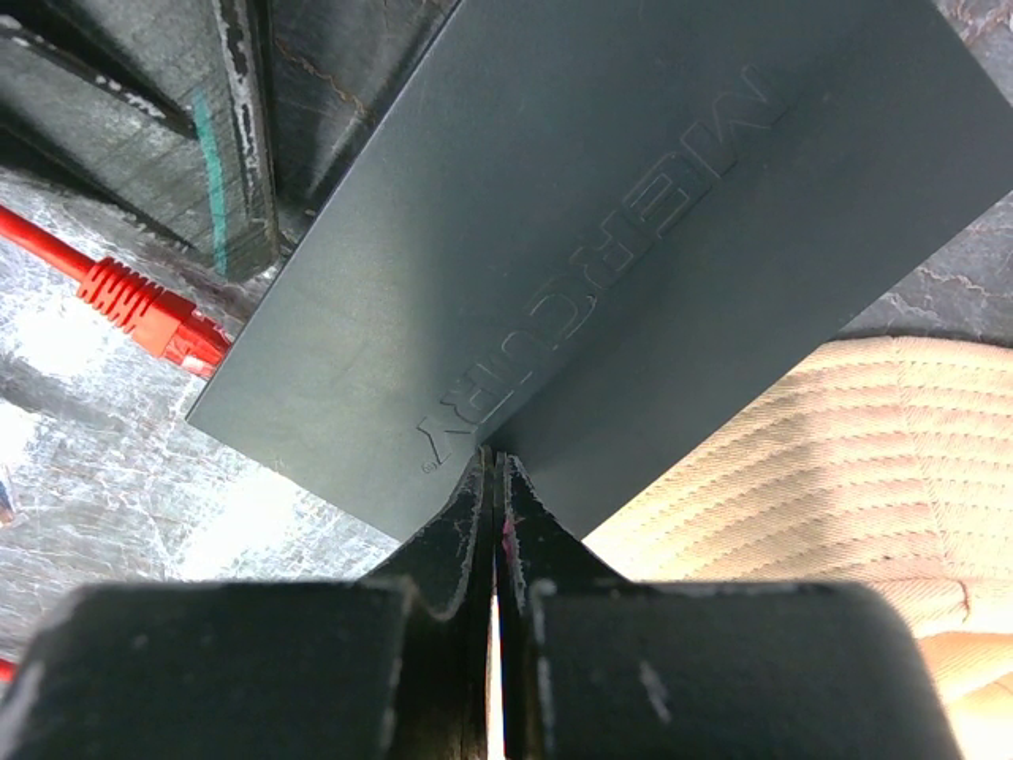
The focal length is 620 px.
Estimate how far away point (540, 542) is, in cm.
9.3
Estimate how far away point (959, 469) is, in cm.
15.2
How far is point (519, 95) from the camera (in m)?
0.109
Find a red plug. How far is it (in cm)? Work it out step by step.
Pixel: (152, 315)
Edge pixels: (96, 309), (121, 265)
Span in pixels = sqrt((121 - 96)**2 + (309 - 265)**2) = 51 px
True span ~ 1.1 cm
Distance from the camera = focal length * true span / span in pixels = 620 * 1.1 / 51 = 13.4 cm
